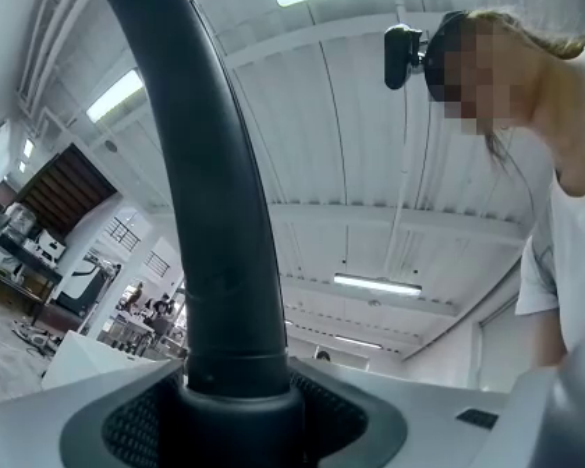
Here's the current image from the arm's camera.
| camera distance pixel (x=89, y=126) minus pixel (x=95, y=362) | 1.4m |
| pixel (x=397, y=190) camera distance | 2.1m |
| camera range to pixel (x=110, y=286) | 2.9m |
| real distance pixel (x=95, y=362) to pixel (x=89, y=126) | 3.5m |
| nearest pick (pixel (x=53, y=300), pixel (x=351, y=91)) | pixel (x=351, y=91) |
